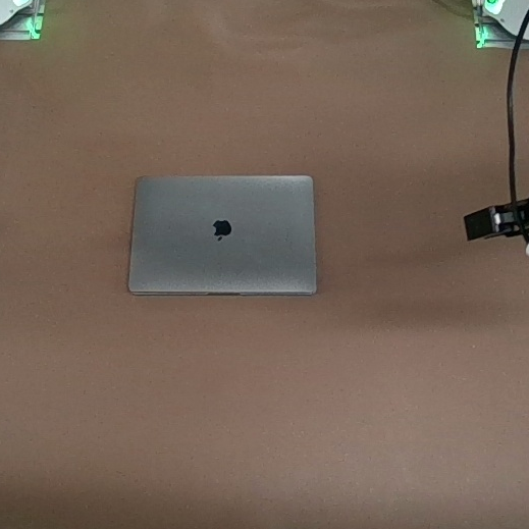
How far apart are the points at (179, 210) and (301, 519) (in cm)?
52.6
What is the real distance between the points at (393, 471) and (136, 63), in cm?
84.2
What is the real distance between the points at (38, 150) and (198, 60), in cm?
33.3
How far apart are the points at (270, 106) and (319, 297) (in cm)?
36.8
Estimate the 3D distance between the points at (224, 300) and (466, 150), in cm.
50.5
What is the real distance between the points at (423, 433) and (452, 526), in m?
0.137
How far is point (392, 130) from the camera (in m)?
1.191
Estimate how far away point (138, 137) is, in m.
1.187
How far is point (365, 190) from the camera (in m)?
1.152
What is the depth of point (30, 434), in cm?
101.8
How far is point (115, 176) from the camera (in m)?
1.162
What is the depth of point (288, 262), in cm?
108.8
